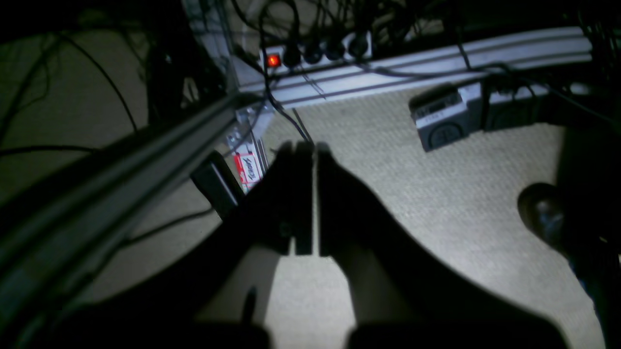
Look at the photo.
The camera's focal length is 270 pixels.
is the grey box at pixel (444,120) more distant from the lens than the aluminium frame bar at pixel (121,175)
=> Yes
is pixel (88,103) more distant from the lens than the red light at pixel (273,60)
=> Yes
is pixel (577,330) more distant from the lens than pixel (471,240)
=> Yes
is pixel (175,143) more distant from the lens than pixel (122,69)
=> No
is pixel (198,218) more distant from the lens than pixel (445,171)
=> Yes
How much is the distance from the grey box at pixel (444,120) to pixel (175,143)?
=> 55.1 cm
